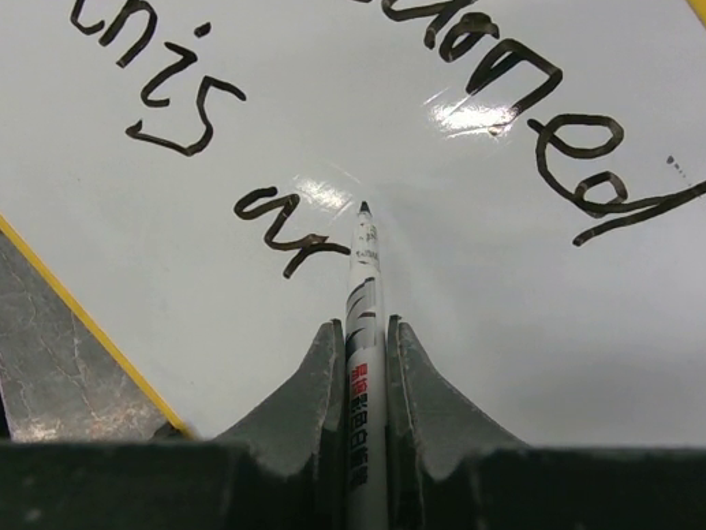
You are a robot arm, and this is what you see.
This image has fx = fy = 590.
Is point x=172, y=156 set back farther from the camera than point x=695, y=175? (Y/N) Y
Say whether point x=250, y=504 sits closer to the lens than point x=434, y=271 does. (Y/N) Y
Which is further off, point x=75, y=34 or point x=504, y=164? That's point x=75, y=34.
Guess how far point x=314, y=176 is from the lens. Approximately 20.6 cm.
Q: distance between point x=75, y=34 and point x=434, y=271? Around 16.0 cm.
